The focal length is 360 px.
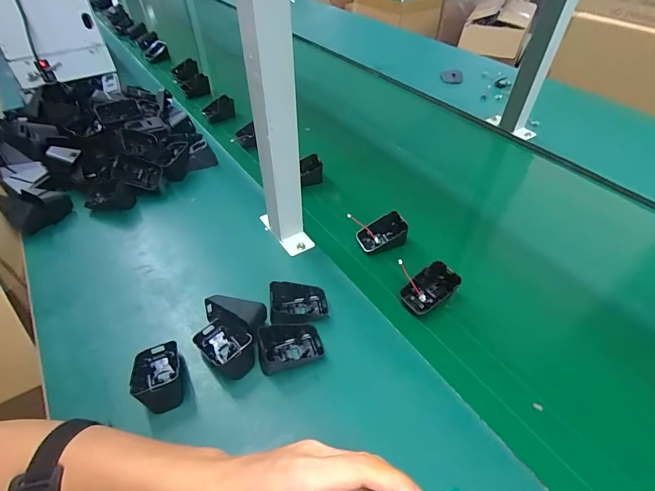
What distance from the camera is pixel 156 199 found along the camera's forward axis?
58.0cm

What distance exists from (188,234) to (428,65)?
838 mm

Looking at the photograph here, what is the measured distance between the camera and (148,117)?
2.070 ft

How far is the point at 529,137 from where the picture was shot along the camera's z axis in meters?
0.77

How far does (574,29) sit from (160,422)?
1515 mm

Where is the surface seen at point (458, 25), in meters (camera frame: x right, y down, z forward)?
(0.733, -1.229, 2.022)

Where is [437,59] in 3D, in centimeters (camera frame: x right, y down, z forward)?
(31.3, -53.2, 103.3)

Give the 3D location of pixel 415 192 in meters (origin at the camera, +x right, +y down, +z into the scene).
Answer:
(0.170, -0.102, 0.702)

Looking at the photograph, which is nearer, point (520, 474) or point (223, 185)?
point (520, 474)

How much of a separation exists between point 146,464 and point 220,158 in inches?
20.50

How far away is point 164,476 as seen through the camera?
0.26 metres

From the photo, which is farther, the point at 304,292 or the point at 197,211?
the point at 197,211

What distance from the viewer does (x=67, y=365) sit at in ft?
1.28

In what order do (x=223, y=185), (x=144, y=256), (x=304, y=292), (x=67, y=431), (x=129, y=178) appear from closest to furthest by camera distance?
(x=67, y=431)
(x=304, y=292)
(x=144, y=256)
(x=129, y=178)
(x=223, y=185)

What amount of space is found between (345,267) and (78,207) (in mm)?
414

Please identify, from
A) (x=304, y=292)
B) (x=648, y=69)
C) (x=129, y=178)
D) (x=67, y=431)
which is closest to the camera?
(x=67, y=431)

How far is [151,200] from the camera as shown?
1.893 ft

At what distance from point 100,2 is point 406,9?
126.2cm

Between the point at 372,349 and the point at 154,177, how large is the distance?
43.7 cm

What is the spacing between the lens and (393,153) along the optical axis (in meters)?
0.75

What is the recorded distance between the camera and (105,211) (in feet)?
1.83

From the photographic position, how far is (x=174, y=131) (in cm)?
67.3

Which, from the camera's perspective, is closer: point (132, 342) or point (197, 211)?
point (132, 342)
